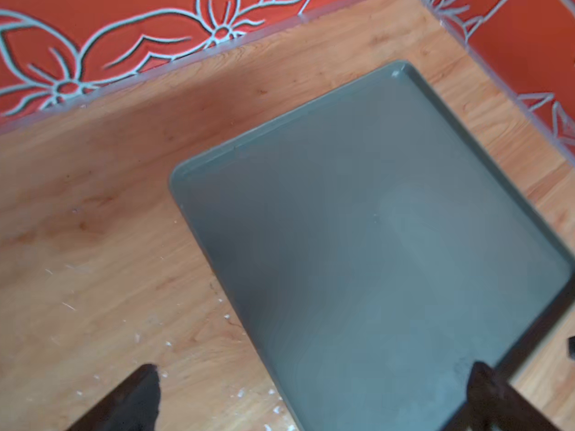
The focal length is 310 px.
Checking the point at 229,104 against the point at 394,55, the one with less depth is the point at 229,104.
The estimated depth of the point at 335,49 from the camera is 0.519 metres.
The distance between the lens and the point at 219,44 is 0.494 metres.
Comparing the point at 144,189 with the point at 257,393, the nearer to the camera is the point at 257,393.
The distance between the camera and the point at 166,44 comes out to 0.467 metres.
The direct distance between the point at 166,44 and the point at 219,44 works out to 0.079 metres.
